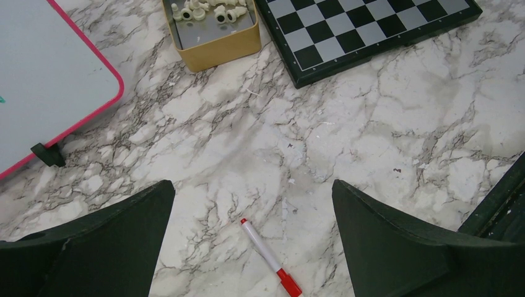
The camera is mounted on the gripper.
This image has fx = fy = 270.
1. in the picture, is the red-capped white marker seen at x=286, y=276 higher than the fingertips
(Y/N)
N
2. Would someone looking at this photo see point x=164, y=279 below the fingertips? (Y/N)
Y
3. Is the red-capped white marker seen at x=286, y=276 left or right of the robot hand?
Right
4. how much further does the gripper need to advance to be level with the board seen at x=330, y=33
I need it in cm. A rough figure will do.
29cm
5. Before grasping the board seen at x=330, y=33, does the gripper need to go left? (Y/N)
N
